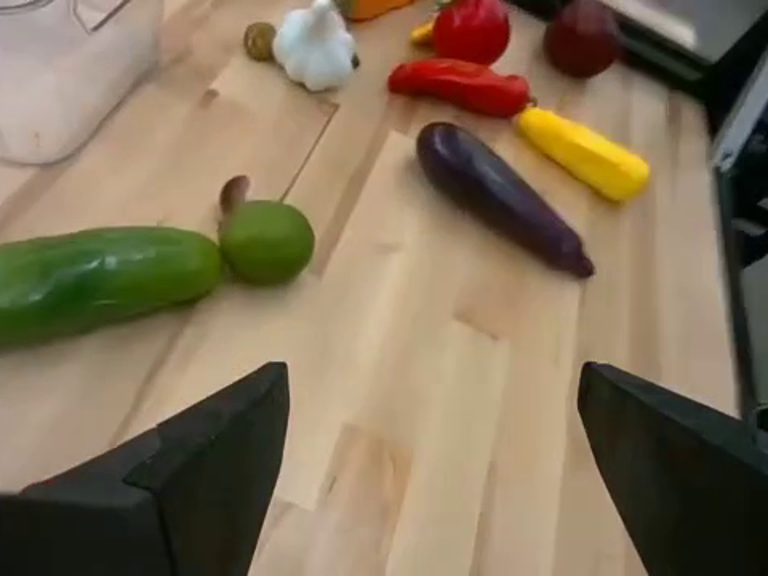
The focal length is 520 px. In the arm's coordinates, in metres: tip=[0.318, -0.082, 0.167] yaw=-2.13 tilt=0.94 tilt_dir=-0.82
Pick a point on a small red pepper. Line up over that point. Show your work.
Small red pepper: at (458, 80)
Where the gripper would land: (291, 510)
Error right in the image: about 0.099 m
Error up in the image: about 0.331 m
Image right, in the arm's axes = (cos(yaw), sin(yaw)) = (cos(-2.13), sin(-2.13)) = (-0.531, -0.848)
Image up, in the arm's axes = (-sin(yaw), cos(yaw)) = (0.848, -0.531)
Move = error right * image right + error up * image up = 0.099 * (-0.531, -0.848) + 0.331 * (0.848, -0.531) = (0.228, -0.260) m
Goal = tip + move = (0.318, -0.082) + (0.228, -0.260) = (0.546, -0.342) m
Distance to move = sqrt(0.228^2 + (-0.260)^2) = 0.346 m
Lined up before moving (within 0.02 m)? 0.346 >= 0.02, so no
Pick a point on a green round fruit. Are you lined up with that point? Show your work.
Green round fruit: at (266, 234)
Where the gripper would land: (291, 510)
Error right in the image: about -0.033 m
Error up in the image: about 0.132 m
Image right, in the arm's axes = (cos(yaw), sin(yaw)) = (cos(-2.13), sin(-2.13)) = (-0.531, -0.848)
Image up, in the arm's axes = (-sin(yaw), cos(yaw)) = (0.848, -0.531)
Move = error right * image right + error up * image up = -0.033 * (-0.531, -0.848) + 0.132 * (0.848, -0.531) = (0.129, -0.042) m
Goal = tip + move = (0.318, -0.082) + (0.129, -0.042) = (0.447, -0.124) m
Distance to move = sqrt(0.129^2 + (-0.042)^2) = 0.136 m
Lined up (within 0.02 m)? 0.136 >= 0.02, so no
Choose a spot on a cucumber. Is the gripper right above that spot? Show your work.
Cucumber: at (39, 288)
Where the gripper would land: (291, 510)
Error right in the image: about -0.128 m
Error up in the image: about 0.082 m
Image right, in the arm's axes = (cos(yaw), sin(yaw)) = (cos(-2.13), sin(-2.13)) = (-0.531, -0.848)
Image up, in the arm's axes = (-sin(yaw), cos(yaw)) = (0.848, -0.531)
Move = error right * image right + error up * image up = -0.128 * (-0.531, -0.848) + 0.082 * (0.848, -0.531) = (0.138, 0.065) m
Goal = tip + move = (0.318, -0.082) + (0.138, 0.065) = (0.456, -0.017) m
Distance to move = sqrt(0.138^2 + 0.065^2) = 0.153 m
Lined up (within 0.02 m)? 0.153 >= 0.02, so no
